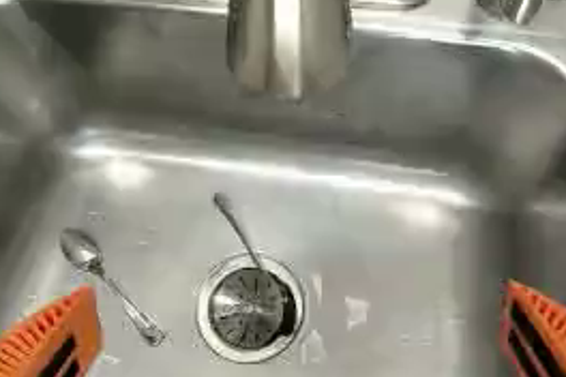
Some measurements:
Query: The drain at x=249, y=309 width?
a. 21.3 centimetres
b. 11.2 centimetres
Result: b. 11.2 centimetres
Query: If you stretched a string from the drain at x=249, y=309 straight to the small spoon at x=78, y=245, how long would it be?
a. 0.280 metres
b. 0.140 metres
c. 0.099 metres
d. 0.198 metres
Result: d. 0.198 metres
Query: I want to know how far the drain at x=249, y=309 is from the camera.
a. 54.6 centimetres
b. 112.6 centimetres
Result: a. 54.6 centimetres
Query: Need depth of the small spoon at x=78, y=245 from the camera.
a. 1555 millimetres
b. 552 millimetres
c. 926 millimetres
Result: b. 552 millimetres
